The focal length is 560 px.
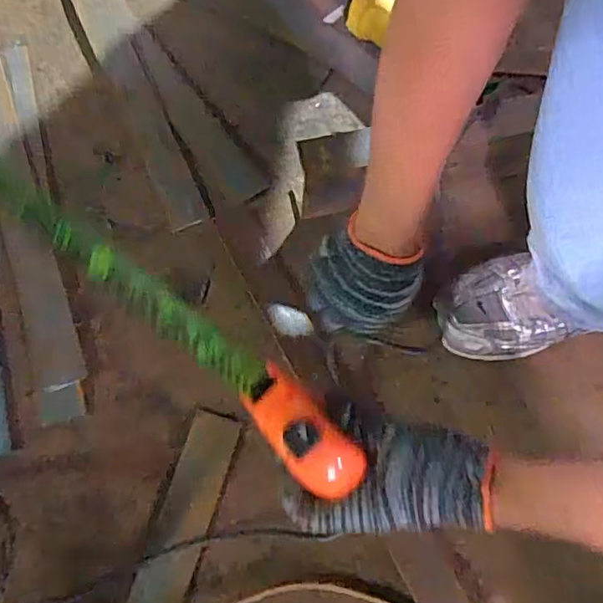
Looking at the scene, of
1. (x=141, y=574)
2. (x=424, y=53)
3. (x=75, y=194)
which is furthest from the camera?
(x=75, y=194)

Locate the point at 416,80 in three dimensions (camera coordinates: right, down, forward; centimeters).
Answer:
(6.8, -13.1, 33.0)

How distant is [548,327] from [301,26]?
484 mm

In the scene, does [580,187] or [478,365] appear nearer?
[580,187]

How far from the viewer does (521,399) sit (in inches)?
23.50

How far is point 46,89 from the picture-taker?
69.4cm

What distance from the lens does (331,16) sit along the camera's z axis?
73.7 cm

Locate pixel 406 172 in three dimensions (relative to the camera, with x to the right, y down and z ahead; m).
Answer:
(0.072, -0.089, 0.386)

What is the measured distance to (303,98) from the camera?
28.08 inches

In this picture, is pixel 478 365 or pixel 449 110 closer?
pixel 449 110

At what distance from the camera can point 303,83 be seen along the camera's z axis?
70.9 centimetres

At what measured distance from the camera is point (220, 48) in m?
0.702

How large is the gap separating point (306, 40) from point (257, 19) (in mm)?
70

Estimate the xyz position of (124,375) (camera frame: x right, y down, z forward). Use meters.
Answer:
(-0.184, 0.076, 0.583)

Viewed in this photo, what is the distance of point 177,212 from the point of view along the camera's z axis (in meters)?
0.631

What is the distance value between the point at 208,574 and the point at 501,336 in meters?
0.355

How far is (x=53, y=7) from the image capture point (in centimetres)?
72.1

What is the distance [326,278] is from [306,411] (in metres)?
0.145

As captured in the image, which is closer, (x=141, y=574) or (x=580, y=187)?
(x=580, y=187)

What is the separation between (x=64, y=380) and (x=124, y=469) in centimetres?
10.8

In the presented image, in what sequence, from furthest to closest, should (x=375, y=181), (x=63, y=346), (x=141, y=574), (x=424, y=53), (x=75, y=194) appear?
(x=75, y=194) → (x=63, y=346) → (x=141, y=574) → (x=375, y=181) → (x=424, y=53)

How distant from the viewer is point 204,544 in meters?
0.532

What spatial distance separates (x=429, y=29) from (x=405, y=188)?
117 millimetres
